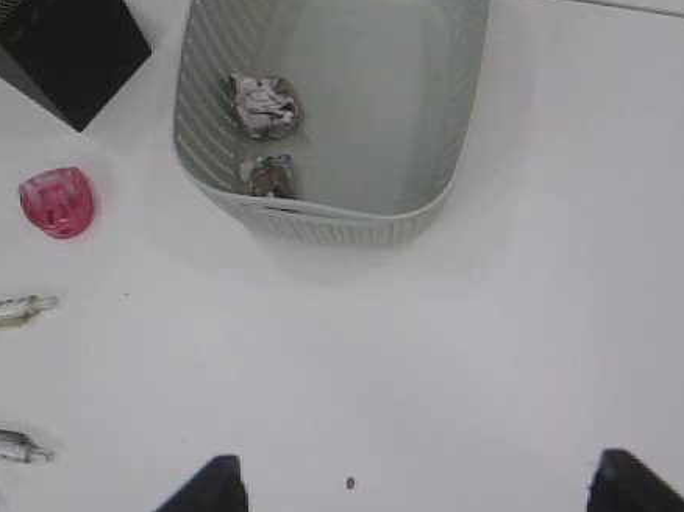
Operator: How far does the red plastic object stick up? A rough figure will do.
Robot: 2cm
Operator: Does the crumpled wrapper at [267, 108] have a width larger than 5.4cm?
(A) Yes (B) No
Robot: B
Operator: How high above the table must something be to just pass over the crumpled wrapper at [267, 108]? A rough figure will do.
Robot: 4cm
